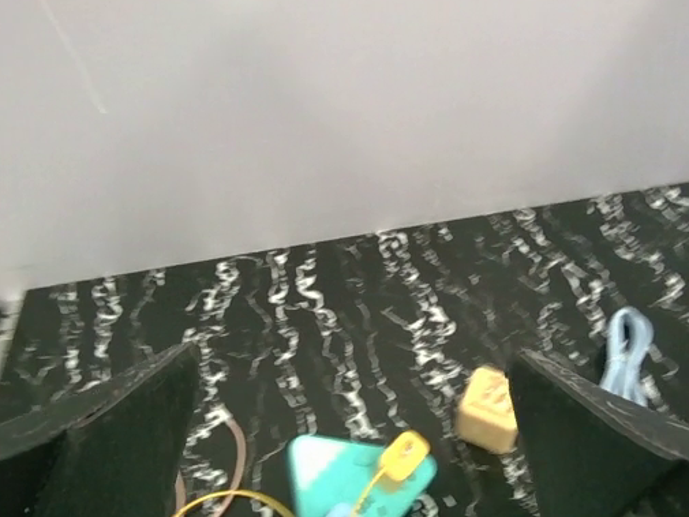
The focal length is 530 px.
[INFO] pixel (433, 281) z distance from camera: 711 mm
[INFO] pixel (579, 115) z distance from camera: 738 mm
[INFO] pixel (486, 476) z distance from camera: 501 mm
[INFO] pixel (663, 381) z distance from camera: 573 mm
[INFO] pixel (253, 224) z distance from camera: 742 mm
